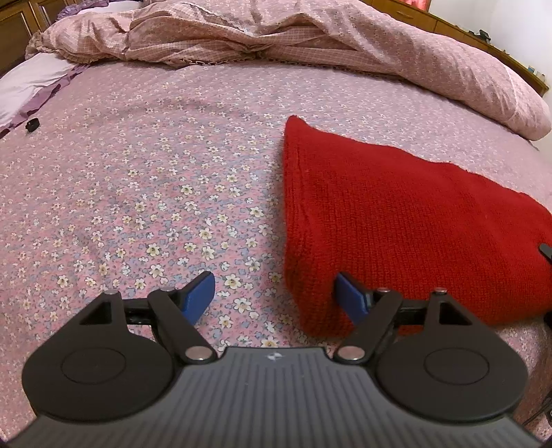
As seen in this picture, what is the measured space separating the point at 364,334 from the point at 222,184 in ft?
0.663

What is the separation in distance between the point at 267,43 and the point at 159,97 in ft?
0.843

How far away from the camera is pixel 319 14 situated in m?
0.414

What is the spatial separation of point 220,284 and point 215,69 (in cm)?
44.4

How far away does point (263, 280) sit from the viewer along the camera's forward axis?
0.613ft

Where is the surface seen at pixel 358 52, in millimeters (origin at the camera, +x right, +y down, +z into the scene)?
(186, -366, 469)

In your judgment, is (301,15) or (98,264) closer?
(98,264)

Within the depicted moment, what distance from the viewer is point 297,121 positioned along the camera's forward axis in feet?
0.938

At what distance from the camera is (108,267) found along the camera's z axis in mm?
172

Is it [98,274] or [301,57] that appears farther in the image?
[301,57]

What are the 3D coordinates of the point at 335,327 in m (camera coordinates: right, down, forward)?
(0.036, 0.067, 0.143)

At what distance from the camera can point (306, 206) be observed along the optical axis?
18.6cm

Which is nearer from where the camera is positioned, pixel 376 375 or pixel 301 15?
pixel 376 375

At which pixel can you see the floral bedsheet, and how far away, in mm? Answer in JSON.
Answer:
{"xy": [155, 193], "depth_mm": 227}

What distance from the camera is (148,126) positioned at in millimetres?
303

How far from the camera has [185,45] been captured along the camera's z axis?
43.6 cm

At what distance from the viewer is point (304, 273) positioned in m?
0.151

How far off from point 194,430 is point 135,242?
0.617 feet
